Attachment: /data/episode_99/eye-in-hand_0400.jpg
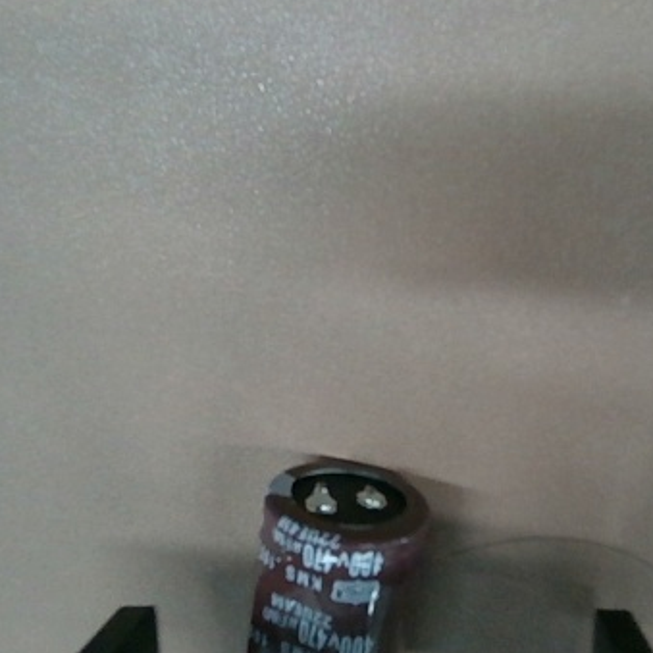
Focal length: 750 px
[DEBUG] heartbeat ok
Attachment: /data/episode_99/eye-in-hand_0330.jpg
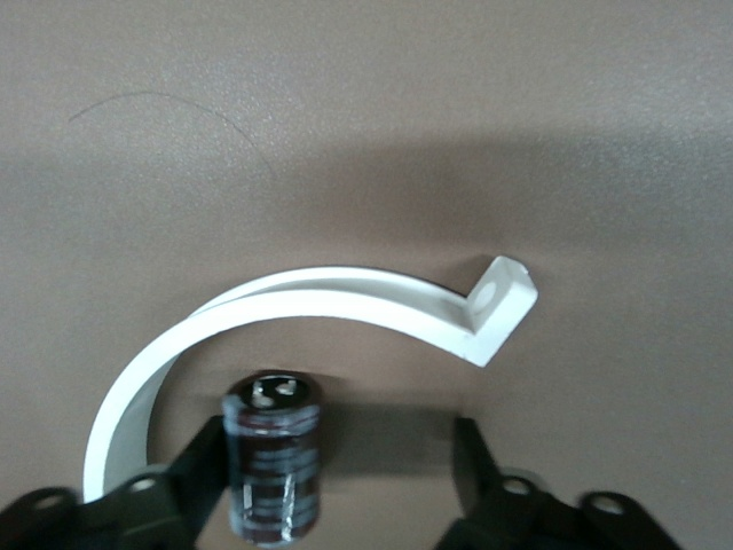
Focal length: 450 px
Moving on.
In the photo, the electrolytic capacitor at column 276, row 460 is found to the left of the gripper.
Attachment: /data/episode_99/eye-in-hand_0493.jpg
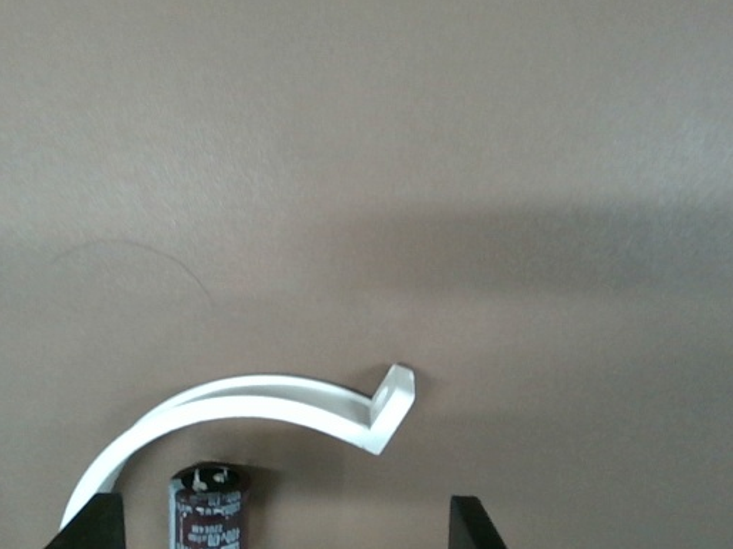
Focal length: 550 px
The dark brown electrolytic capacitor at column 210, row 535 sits 0.05 m from the gripper's fingertips.
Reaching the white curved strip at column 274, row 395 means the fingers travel 0.01 m left, 0.03 m up and 0.03 m forward.
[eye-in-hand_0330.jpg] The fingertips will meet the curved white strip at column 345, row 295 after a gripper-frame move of 0.00 m right, 0.06 m up and 0.04 m back.
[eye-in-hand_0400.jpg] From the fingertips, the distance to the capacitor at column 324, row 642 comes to 0.04 m.
